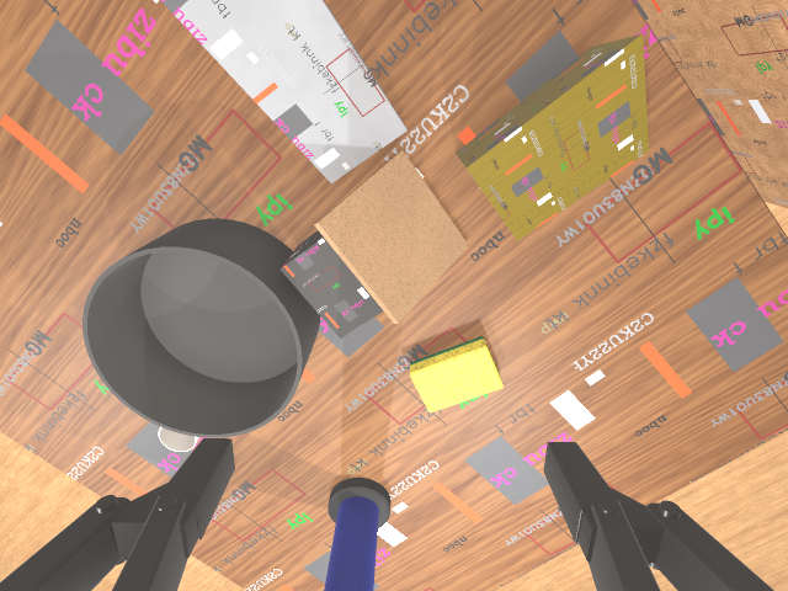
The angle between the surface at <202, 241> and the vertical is 0°.
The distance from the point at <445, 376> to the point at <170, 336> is 341 millimeters.
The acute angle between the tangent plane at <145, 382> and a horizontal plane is 90°.
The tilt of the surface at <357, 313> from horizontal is 0°.
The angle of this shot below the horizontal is 66°.
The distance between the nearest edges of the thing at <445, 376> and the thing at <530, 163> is 123 millimeters.
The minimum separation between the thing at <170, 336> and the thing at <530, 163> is 208 millimeters.
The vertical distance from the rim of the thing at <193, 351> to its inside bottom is 99 millimeters.
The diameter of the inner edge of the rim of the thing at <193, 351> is 210 millimeters.
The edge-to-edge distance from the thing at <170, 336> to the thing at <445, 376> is 120 millimeters.
